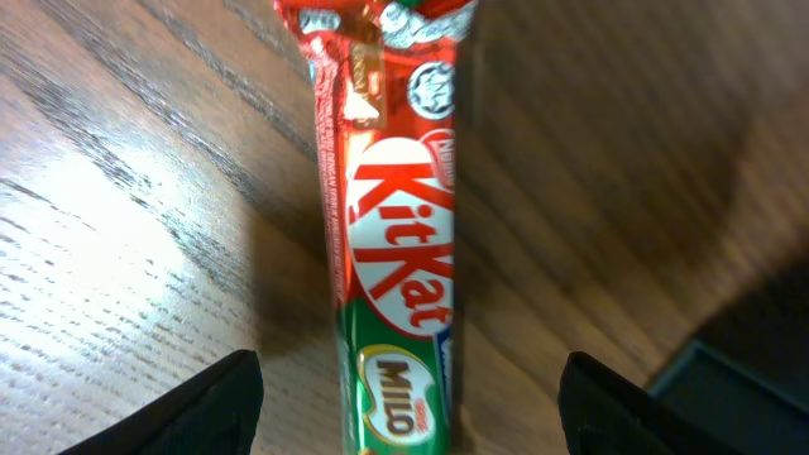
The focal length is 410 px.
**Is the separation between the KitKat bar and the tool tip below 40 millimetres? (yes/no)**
no

